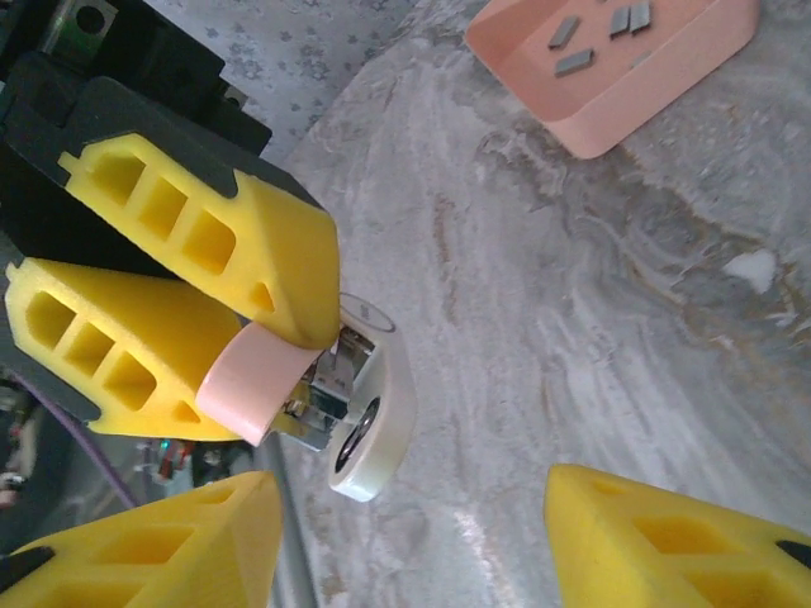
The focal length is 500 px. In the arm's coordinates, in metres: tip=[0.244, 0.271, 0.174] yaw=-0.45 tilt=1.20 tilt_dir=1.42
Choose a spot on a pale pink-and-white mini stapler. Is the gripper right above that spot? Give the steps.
Pale pink-and-white mini stapler: pixel (266, 381)
Going straight down, the gripper lands at: (654, 584)
Gap right in the image: about -0.015 m
Gap up in the image: about 0.017 m
Image right, in the arm's axes = (cos(yaw), sin(yaw)) = (cos(-0.45), sin(-0.45)) = (0.900, -0.435)
Image up, in the arm's axes = (-sin(yaw), cos(yaw)) = (0.435, 0.900)
Move = gap right * image right + gap up * image up = -0.015 * (0.900, -0.435) + 0.017 * (0.435, 0.900) = (-0.006, 0.022) m
New position = tip + move = (0.244, 0.271) + (-0.006, 0.022) = (0.238, 0.293) m
Distance to move = sqrt((-0.006)^2 + 0.022^2) = 0.023 m
Lined up (within 0.02 m)? 0.023 >= 0.02, so no
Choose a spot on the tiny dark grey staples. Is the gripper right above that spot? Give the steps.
Tiny dark grey staples: pixel (573, 60)
Going straight down, the gripper lands at: (654, 584)
Gap right in the image: about 0.051 m, after correcting for the viewing angle (in raw pixels, the point is left of the landing spot)
Gap up in the image: about 0.321 m
Image right, in the arm's axes = (cos(yaw), sin(yaw)) = (cos(-0.45), sin(-0.45)) = (0.900, -0.435)
Image up, in the arm's axes = (-sin(yaw), cos(yaw)) = (0.435, 0.900)
Move = gap right * image right + gap up * image up = 0.051 * (0.900, -0.435) + 0.321 * (0.435, 0.900) = (0.186, 0.267) m
New position = tip + move = (0.244, 0.271) + (0.186, 0.267) = (0.430, 0.538) m
Distance to move = sqrt(0.186^2 + 0.267^2) = 0.325 m
Lined up (within 0.02 m)? 0.325 >= 0.02, so no
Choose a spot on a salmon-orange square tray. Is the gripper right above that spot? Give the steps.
Salmon-orange square tray: pixel (634, 104)
Going straight down, the gripper lands at: (654, 584)
Gap right in the image: about 0.070 m, after correcting for the viewing angle (in raw pixels, the point is left of the landing spot)
Gap up in the image: about 0.228 m
Image right, in the arm's axes = (cos(yaw), sin(yaw)) = (cos(-0.45), sin(-0.45)) = (0.900, -0.435)
Image up, in the arm's axes = (-sin(yaw), cos(yaw)) = (0.435, 0.900)
Move = gap right * image right + gap up * image up = 0.070 * (0.900, -0.435) + 0.228 * (0.435, 0.900) = (0.162, 0.175) m
New position = tip + move = (0.244, 0.271) + (0.162, 0.175) = (0.406, 0.446) m
Distance to move = sqrt(0.162^2 + 0.175^2) = 0.238 m
Lined up (within 0.02 m)? 0.238 >= 0.02, so no
